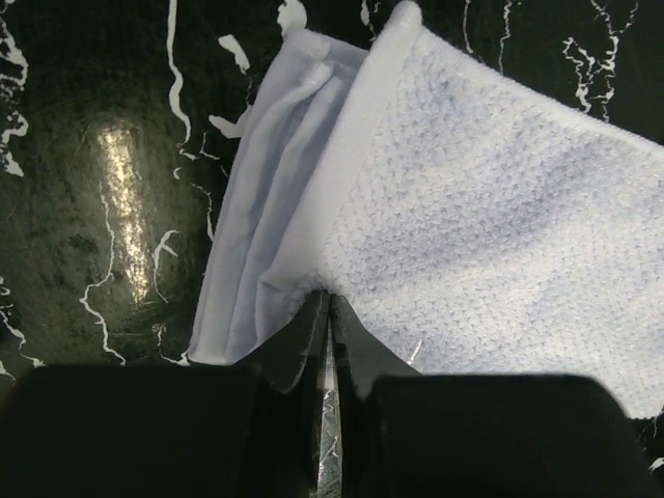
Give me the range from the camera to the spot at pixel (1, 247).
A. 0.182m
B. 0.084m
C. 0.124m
C
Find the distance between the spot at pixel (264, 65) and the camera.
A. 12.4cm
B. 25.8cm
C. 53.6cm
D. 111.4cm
A
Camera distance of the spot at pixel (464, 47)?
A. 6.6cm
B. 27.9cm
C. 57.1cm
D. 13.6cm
D
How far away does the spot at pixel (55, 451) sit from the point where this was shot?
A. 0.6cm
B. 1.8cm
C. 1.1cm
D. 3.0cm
D
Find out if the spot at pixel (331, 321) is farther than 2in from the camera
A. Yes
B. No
A
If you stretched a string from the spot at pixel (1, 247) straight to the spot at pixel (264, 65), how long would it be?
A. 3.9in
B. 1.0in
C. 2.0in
A
